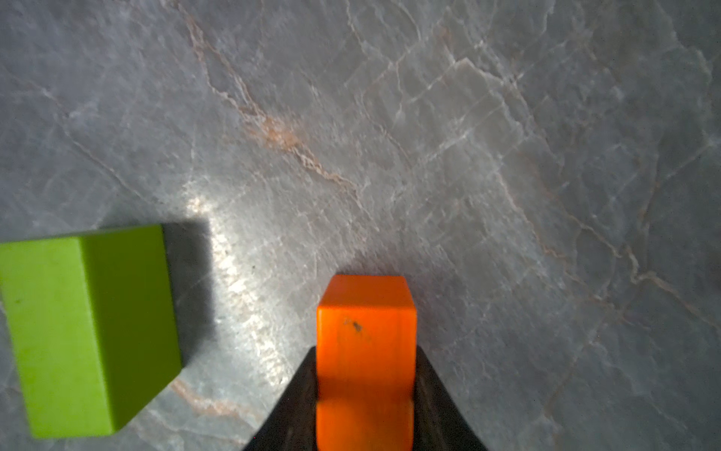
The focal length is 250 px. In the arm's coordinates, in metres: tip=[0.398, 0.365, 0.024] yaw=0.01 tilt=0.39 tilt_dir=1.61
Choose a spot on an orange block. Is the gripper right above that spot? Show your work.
Orange block: pixel (364, 324)
Where the gripper would land: (362, 364)
Error right in the picture ≈ 0.000 m
Error up in the picture ≈ 0.024 m
Picture right, in the arm's axes = (cos(yaw), sin(yaw)) = (cos(0.01), sin(0.01)) = (1.000, 0.010)
Picture up, in the arm's axes = (-sin(yaw), cos(yaw)) = (-0.010, 1.000)
Move = error right × picture right + error up × picture up = 0.000 × (1.000, 0.010) + 0.024 × (-0.010, 1.000) = (0.000, 0.024) m
New position = tip + move = (0.398, 0.365) + (0.000, 0.024) = (0.398, 0.389) m
Distance to move = √(0.000² + 0.024²) = 0.024 m
Lined up (within 0.02 m)? 0.024 ≥ 0.02, so no
